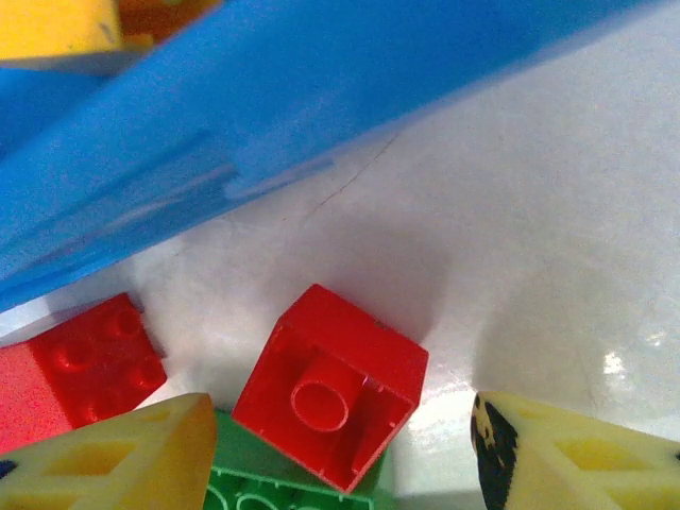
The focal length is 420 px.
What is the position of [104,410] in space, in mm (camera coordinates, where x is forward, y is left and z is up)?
(109, 61, -41)

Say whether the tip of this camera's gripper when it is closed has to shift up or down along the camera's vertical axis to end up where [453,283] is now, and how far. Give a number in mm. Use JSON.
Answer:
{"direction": "up", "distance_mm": 29}

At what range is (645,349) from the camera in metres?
0.09

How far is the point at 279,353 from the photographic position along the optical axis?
0.319ft

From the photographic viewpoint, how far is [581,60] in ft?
0.24

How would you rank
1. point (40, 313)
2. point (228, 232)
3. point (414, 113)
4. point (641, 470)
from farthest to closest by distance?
point (40, 313) > point (228, 232) > point (414, 113) > point (641, 470)

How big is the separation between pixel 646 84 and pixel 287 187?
7.3 cm

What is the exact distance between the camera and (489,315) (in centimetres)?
9.4

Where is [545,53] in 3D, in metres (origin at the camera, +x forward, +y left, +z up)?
(0.075, -0.038, 0.037)

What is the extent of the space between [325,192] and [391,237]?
18 millimetres

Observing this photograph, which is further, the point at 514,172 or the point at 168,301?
the point at 168,301

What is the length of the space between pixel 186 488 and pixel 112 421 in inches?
0.74

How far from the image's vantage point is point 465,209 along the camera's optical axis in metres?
0.09

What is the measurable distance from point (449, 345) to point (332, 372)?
1.17 inches

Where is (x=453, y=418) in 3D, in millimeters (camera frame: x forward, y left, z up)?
(105, -30, -41)

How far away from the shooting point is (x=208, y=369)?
126 mm

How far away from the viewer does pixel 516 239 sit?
87 millimetres

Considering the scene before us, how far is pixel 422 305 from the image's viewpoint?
98 millimetres

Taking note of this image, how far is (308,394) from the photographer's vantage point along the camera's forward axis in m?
0.09

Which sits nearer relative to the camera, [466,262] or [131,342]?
[466,262]

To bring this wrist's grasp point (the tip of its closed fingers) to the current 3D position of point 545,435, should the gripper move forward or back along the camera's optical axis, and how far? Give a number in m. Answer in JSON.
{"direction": "back", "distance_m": 0.024}

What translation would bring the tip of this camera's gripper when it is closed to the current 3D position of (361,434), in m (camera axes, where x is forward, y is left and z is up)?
(0.002, -0.005, -0.005)

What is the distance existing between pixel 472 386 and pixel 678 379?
4.1cm

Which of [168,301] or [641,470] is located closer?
[641,470]

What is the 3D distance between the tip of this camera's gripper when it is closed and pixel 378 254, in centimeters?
3.7

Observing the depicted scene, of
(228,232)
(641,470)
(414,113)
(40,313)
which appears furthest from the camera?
(40,313)
